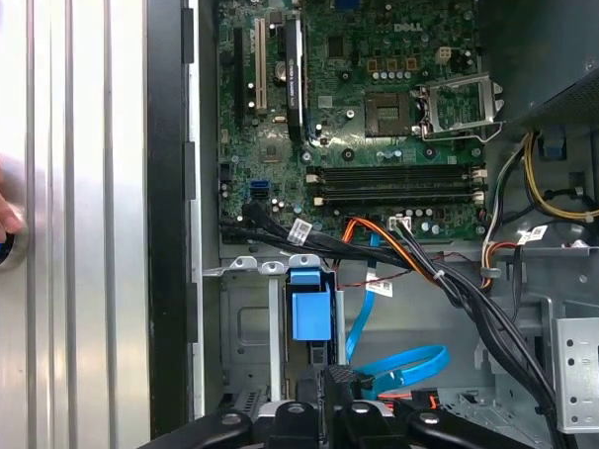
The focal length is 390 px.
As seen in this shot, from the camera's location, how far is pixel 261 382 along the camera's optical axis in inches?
14.39

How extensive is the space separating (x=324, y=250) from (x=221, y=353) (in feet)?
0.498

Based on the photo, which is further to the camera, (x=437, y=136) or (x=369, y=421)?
(x=437, y=136)

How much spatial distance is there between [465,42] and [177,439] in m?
0.401

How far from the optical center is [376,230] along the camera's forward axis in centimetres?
31.8

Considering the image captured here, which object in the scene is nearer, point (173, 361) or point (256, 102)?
point (173, 361)

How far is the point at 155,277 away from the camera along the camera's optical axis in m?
0.202

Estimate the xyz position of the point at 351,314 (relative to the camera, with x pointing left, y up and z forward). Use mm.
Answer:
(-49, -85, 369)

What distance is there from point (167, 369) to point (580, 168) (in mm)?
396

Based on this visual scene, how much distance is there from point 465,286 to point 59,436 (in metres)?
0.397

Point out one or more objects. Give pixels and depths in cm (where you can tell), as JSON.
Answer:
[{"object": "flat blue cable", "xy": [406, 364]}, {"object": "disk", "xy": [312, 311], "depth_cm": 21.7}, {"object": "green motherboard", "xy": [377, 109], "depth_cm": 36.6}, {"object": "grey metal cage", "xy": [240, 321], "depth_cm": 37.0}]

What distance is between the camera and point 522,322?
0.359 meters

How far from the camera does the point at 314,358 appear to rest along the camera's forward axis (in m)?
0.222

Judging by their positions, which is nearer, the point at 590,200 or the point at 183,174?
the point at 183,174

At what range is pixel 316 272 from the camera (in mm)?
217

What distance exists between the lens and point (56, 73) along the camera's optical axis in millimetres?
397

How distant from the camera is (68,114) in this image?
0.393 meters

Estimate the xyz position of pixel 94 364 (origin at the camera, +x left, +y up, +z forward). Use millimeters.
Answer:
(199, -136, 373)
